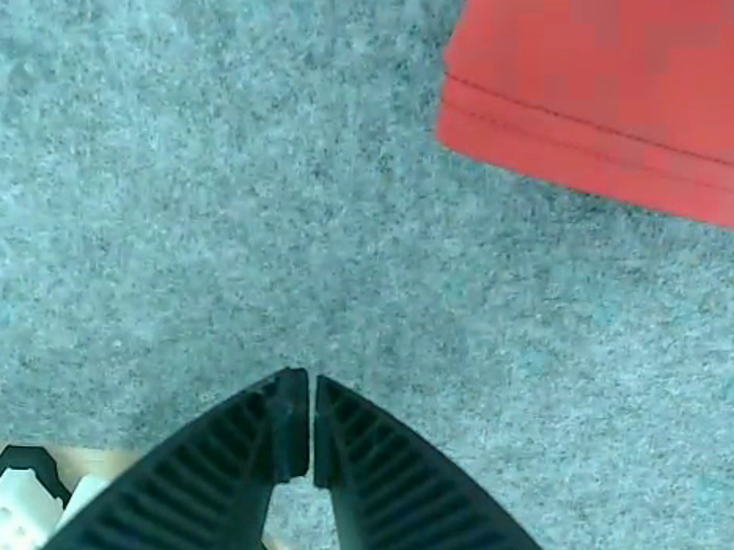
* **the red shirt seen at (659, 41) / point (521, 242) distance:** 7 centimetres
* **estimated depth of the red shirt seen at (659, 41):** 19 centimetres
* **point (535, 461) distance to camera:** 26 centimetres
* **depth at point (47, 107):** 20 centimetres
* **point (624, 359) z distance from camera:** 24 centimetres
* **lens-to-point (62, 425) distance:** 24 centimetres
